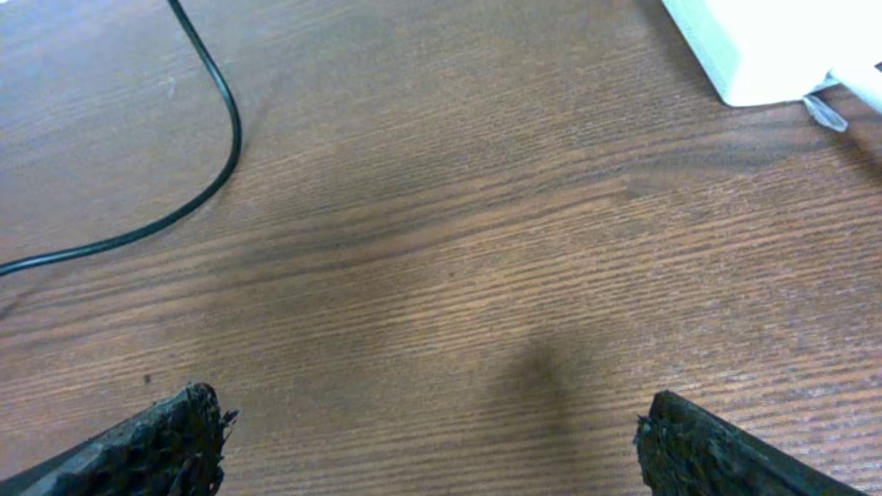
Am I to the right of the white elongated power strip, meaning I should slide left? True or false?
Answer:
False
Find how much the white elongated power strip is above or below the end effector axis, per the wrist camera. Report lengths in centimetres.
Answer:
up by 7.0
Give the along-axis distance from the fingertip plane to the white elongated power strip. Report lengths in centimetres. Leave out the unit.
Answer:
8.9
